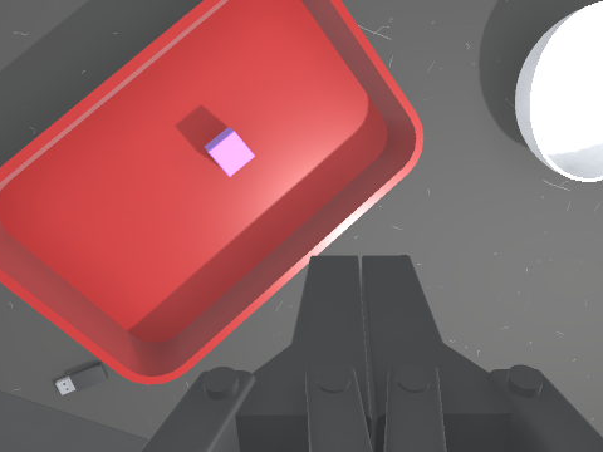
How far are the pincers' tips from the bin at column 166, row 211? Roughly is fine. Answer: 34cm.
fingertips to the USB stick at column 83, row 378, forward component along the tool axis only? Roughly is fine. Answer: 23cm.
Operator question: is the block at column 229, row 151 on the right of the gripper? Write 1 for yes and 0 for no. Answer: 0
